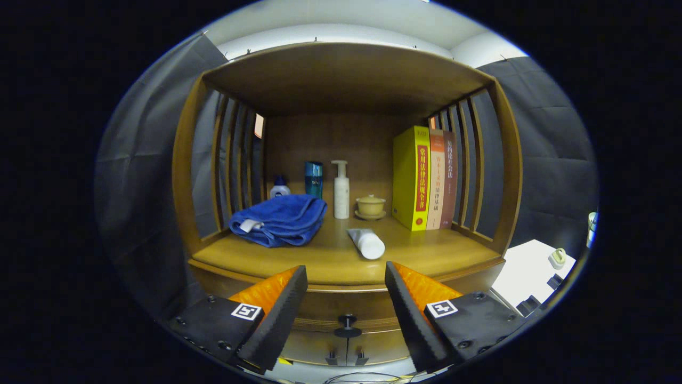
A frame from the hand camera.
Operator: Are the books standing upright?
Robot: Yes, the books are standing upright.
Operator: Which is closer to where the photo was taken from, the folded blue towel seen at (279, 220) or the white tube seen at (366, 242)?
Robot: It's the white tube.
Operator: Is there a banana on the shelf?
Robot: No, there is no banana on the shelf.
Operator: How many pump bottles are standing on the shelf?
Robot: One
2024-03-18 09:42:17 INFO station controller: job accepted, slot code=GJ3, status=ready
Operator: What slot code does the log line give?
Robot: GJ3
